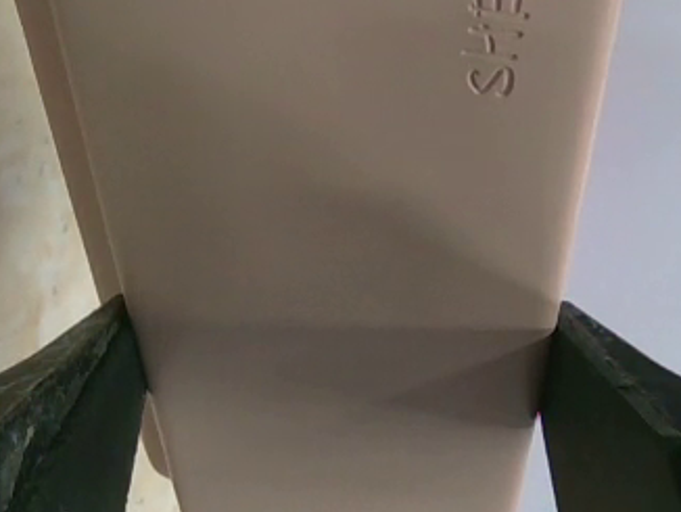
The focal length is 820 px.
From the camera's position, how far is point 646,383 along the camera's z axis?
102 millimetres

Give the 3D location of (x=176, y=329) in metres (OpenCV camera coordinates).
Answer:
(-0.026, 0.011, 0.132)

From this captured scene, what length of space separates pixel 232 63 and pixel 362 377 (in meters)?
0.058

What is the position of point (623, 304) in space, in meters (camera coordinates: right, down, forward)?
(0.236, 0.040, 0.676)

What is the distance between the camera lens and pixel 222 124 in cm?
10.6

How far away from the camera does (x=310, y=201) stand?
11.4 centimetres

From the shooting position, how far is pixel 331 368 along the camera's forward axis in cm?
13.5

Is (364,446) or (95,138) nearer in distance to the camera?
(95,138)

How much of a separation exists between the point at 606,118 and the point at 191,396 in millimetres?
574

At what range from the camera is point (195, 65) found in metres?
0.101

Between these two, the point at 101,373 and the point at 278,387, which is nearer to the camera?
the point at 101,373

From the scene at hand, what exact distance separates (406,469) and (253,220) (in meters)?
0.060

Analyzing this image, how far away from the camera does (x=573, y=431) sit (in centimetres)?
12.7

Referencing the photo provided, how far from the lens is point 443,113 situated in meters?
0.102

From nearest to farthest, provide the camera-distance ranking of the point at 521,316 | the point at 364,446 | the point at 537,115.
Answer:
the point at 537,115 < the point at 521,316 < the point at 364,446

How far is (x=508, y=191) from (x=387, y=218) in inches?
0.68

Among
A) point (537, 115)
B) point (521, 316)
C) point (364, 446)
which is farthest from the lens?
point (364, 446)

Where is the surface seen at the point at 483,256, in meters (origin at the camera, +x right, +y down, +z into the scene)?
(0.021, 0.000, 0.117)

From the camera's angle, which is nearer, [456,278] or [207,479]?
[456,278]

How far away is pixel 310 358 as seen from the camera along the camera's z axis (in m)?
0.134

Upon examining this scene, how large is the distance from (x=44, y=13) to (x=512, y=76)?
2.39 inches

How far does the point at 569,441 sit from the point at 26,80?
20.3 cm

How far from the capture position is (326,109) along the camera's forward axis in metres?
0.104
